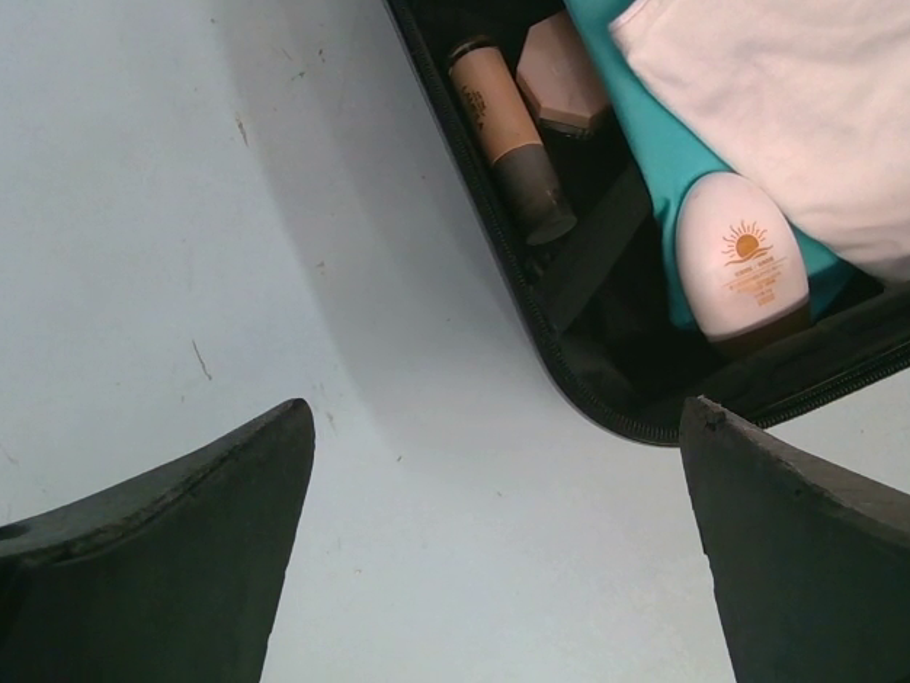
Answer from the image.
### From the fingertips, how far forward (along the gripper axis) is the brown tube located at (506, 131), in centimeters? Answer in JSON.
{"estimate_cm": 21.5}

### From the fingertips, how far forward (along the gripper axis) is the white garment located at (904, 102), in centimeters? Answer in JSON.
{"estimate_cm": 19.8}

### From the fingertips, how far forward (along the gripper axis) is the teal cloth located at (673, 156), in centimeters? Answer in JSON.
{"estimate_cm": 17.3}

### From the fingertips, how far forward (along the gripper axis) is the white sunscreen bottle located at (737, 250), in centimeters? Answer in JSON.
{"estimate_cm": 13.6}

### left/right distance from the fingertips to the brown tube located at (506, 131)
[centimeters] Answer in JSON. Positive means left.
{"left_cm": -0.4}

